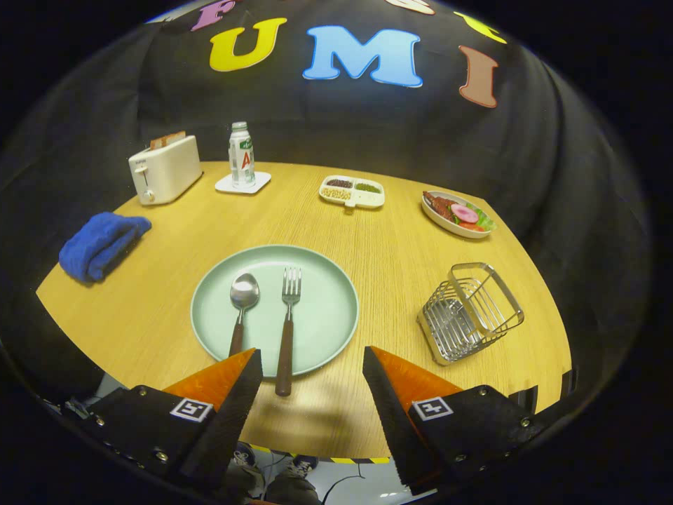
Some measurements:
Hey, which is nearer the camera, the spoon located at [242, 303] or the plate located at [332, 280]?

the spoon

Hey, which is nearer the camera, the wooden table located at [172, 315] or the spot at [157, 214]?

the wooden table located at [172, 315]

Hey, which is nearer the camera, the fork located at [287, 329] or the spot at [211, 161]?

the fork located at [287, 329]

Hey, which is nearer the camera, the spot at [378, 128] or the spot at [313, 324]?

the spot at [313, 324]

